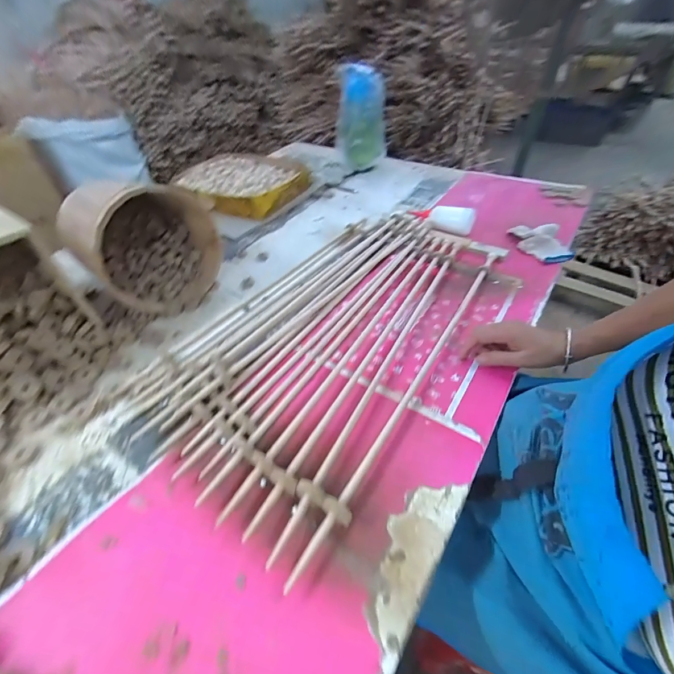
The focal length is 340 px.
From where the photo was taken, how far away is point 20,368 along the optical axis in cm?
52.4

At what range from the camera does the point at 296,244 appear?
0.84 m

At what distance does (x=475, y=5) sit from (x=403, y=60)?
1.583 feet

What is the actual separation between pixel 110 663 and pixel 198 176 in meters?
1.10

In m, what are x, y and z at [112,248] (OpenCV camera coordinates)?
(-0.426, -0.168, 0.634)

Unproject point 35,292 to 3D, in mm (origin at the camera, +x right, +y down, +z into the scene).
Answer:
(-487, -72, 539)

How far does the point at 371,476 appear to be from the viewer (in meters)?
0.42

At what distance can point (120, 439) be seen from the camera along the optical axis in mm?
475

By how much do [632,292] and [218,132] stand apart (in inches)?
100.57

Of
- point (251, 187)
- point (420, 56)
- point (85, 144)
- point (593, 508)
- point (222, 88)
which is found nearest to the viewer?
point (593, 508)

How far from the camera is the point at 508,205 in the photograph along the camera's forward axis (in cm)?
90.6

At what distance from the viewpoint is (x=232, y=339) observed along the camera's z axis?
59.7cm

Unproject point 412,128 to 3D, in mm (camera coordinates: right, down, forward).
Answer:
(314, -877, 1412)

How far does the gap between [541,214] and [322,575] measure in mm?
947

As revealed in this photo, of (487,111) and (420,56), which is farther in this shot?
(487,111)

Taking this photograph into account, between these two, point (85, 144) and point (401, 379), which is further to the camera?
point (85, 144)

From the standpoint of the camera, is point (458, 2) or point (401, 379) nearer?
point (401, 379)

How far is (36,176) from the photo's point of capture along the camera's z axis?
1805 mm

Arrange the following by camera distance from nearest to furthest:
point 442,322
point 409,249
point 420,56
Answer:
point 442,322, point 409,249, point 420,56

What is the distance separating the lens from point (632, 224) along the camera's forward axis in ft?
4.65

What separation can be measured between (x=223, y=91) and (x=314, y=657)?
282.5 cm

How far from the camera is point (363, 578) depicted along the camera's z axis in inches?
13.72

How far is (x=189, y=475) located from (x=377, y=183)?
3.160 feet
